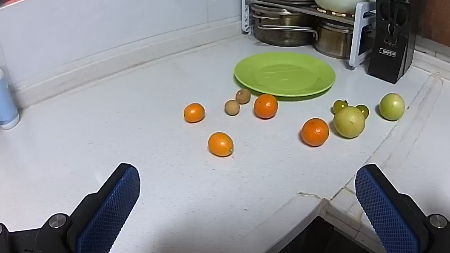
Looking at the orange seen at [315, 129], how wide is it?
Options: 1.6 in | 0.7 in | 1.0 in
1.6 in
Okay, the green plate seen at [280, 74] versus the rounder green fruit seen at [391, 108]: which one's closer to the camera?
Options: the rounder green fruit | the green plate
the rounder green fruit
how far apart the green plate seen at [280, 74] and the black knife block seen at [391, 58]
Options: 5.5 in | 10.6 in | 38.9 in | 20.3 in
10.6 in
